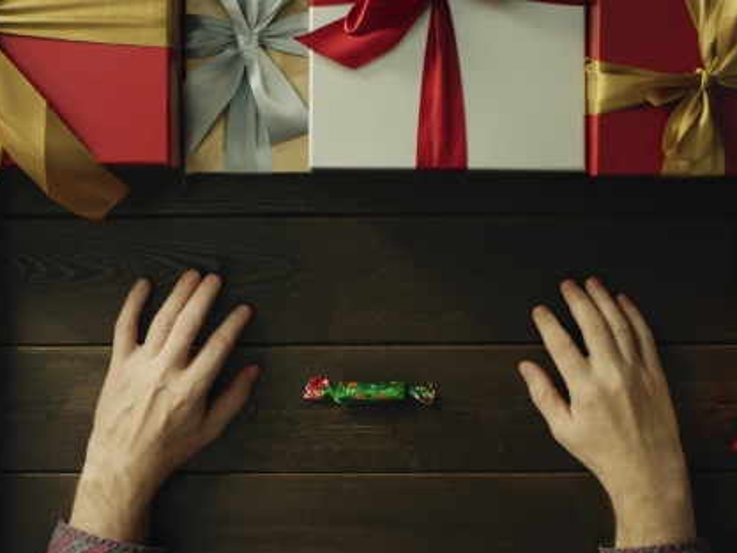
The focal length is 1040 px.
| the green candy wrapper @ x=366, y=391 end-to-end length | 96 mm. |
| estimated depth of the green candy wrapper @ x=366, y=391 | 774 mm. |
